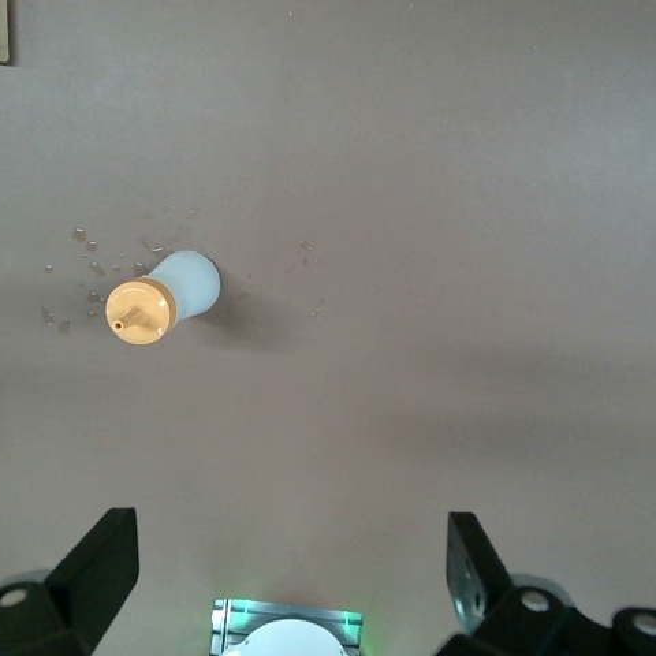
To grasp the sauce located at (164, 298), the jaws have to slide left.
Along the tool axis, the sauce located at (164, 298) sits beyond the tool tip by 0.27 metres.
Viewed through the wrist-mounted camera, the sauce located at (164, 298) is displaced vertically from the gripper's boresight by 0.05 metres up.
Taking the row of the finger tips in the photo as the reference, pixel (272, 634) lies below it.
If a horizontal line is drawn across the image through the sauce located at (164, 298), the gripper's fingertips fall below it.
